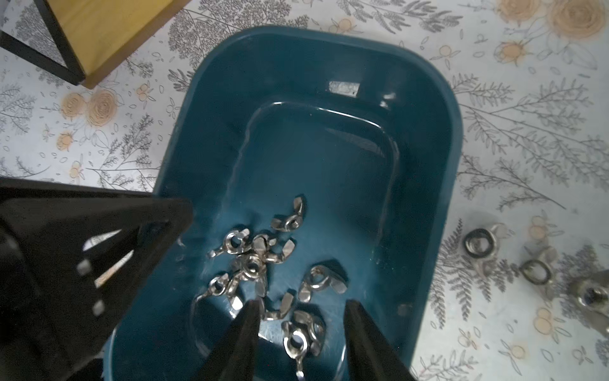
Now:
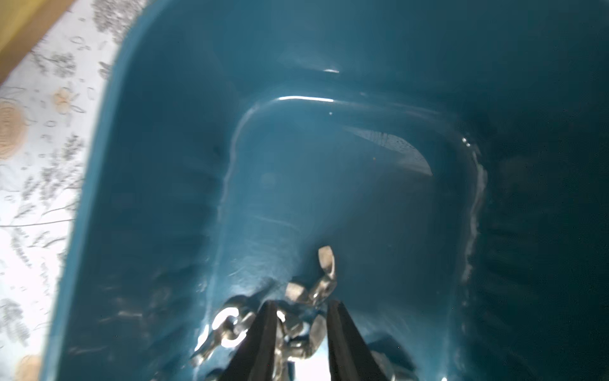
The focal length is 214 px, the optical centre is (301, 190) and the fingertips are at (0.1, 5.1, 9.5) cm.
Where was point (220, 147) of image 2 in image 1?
[240, 129]
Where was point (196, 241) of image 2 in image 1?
[218, 185]
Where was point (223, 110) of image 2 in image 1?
[244, 106]
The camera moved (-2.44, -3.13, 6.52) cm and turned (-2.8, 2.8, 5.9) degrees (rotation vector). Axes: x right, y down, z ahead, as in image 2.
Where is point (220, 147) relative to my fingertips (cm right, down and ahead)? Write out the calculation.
In image 1: (240, 129)
Lens distortion: small, but non-square pixels can throw off triangulation
Depth: about 11.9 cm
Right of the camera = (x - centre x) * depth / focal length = (220 - 301) * 11.9 / 214 = -4.5 cm
Down from the camera = (y - centre y) * depth / focal length = (147 - 190) * 11.9 / 214 = -2.4 cm
Offset = (right, down, depth) - fingertips = (-4.5, -2.4, 11.9) - (0.1, 5.1, 9.5) = (-4.6, -7.5, 2.4) cm
Between the fingers? no
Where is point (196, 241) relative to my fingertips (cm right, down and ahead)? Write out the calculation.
In image 1: (218, 185)
Lens distortion: small
Corrected for the turn = (218, 185) rotated by (2.8, -2.8, -5.9) degrees = (205, 184)
Shift in y = 184 - 241 = -57 px
Pixels from centre = 184 - 190 = -6 px
Depth = (focal length * move down - pixels from centre * move ahead) / shift = (214 * (-3.13) - (-6) * 6.52) / (-57) = (-669.82 - (-39.12)) / (-57) = -630.7 / (-57) = 11.1 cm
Right of the camera: about -5.5 cm
Down from the camera: about 2.5 cm
Offset = (right, down, depth) - fingertips = (-5.5, 2.5, 11.1) - (0.1, 5.1, 9.5) = (-5.6, -2.6, 1.6) cm
Between the fingers? no
